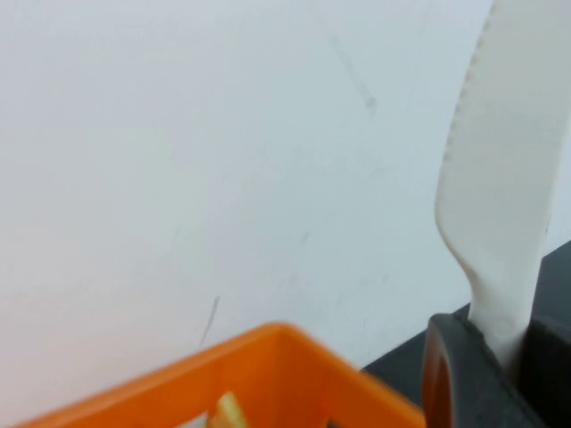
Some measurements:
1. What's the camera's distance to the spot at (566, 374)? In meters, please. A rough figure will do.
About 0.09 meters
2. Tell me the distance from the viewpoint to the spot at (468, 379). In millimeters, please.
About 85 millimeters
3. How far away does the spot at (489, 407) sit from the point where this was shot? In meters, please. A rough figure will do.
About 0.08 meters
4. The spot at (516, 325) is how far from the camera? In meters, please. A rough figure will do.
About 0.11 meters
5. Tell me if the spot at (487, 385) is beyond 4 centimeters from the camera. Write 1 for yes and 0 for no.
1
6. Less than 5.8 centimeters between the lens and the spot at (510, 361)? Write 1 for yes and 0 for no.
0
